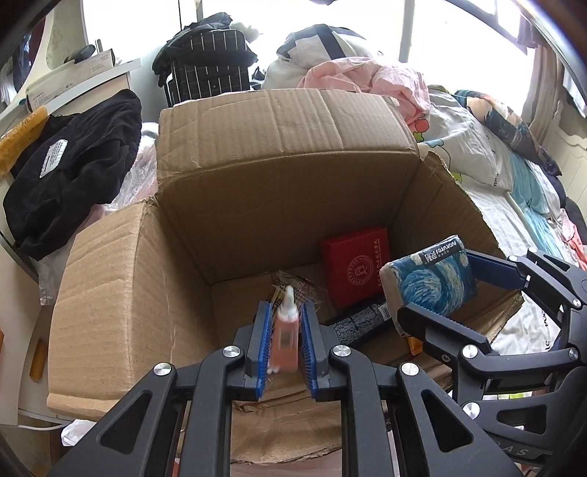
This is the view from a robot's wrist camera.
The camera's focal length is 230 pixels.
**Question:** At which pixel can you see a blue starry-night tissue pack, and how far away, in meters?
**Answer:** (429, 279), 0.110 meters

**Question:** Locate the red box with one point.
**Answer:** (354, 270)

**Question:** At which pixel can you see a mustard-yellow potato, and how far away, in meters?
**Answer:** not in frame

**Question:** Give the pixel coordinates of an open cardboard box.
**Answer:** (286, 154)

